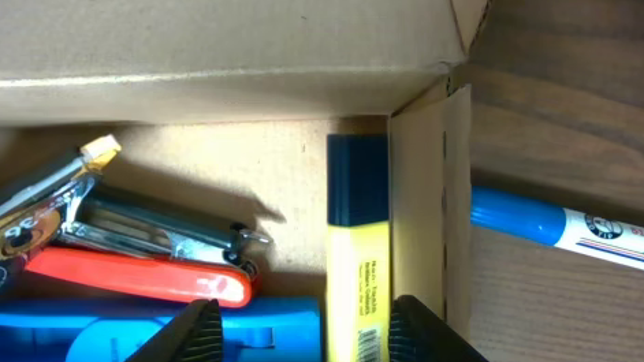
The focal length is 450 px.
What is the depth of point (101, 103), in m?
0.120
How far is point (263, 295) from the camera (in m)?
0.186
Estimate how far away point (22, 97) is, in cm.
10.7
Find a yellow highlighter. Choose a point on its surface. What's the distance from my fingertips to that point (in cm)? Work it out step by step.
Where the fingertips would meet: pixel (301, 330), depth ≈ 9.5 cm
Yellow highlighter: pixel (358, 293), depth ≈ 16.5 cm
Ahead = object depth − fingertip depth = 16.5 − 9.5 = 7.0 cm
Right of the fingertips ≈ 2.1 cm
Down from the fingertips ≈ 1.2 cm
Distance = √(ahead² + right² + down²) = √(7.0² + 2.1² + 1.2²) = 7.4 cm
